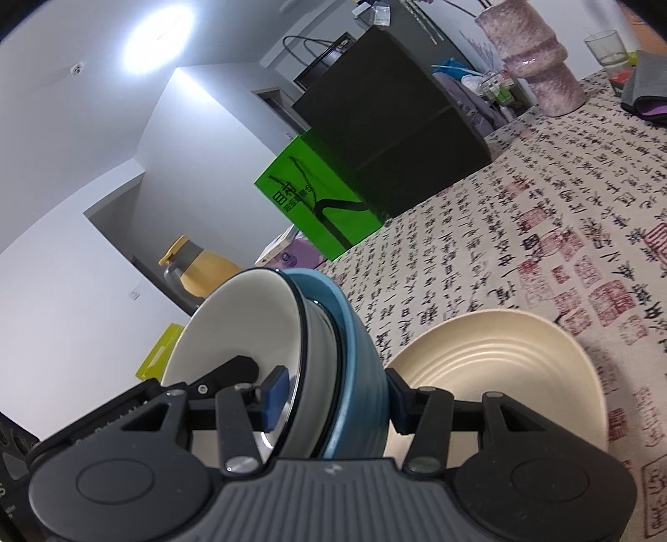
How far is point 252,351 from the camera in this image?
16.8 centimetres

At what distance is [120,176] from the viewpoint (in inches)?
114.35

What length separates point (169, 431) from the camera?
65mm

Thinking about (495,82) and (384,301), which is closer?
(384,301)

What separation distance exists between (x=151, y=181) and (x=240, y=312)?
12.729 ft

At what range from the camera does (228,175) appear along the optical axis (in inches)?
116.14

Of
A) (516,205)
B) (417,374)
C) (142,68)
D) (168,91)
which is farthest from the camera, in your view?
(168,91)

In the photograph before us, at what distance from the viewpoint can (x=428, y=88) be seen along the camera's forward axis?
1.497 ft

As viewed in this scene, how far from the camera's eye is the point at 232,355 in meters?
0.169

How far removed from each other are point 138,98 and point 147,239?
6.304 ft

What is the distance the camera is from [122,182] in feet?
9.530

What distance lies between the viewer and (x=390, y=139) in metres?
0.560

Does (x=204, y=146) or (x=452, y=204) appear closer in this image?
(x=452, y=204)

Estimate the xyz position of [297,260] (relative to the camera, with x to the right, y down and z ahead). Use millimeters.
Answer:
(-105, -110, 856)

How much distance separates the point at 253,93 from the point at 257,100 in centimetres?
15.8

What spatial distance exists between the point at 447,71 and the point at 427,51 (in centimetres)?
40.3

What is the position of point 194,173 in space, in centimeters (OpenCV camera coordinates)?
(-154.0, -139.3, 296.4)

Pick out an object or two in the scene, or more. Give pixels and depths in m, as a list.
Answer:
- cream plate (495, 370): 0.231 m
